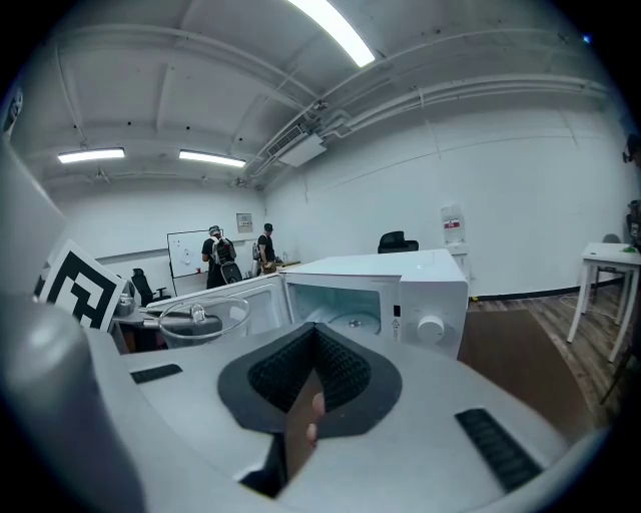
Q1. closer to camera: point (284, 219) or point (256, 142)?
A1. Point (256, 142)

Q2. How far is point (186, 224) away from point (284, 219) in centimetres?
A2. 244 cm

Q3. How far is point (186, 224) from me, looking through this camera in centimetres?
A3. 286 cm

Q4. Find the real distance, not the image one, between point (232, 219) and point (242, 214). Measure in centimetres.
A4. 34 cm

Q5. Depth to point (242, 214), please. Measure in centimetres.
A5. 401 cm

Q6. For the log: distance between point (340, 255) and point (256, 142) in centimetres?
A6. 301 cm

Q7. Which one is closer to the lens, point (396, 121) or point (232, 219), in this image?
A7. Point (396, 121)

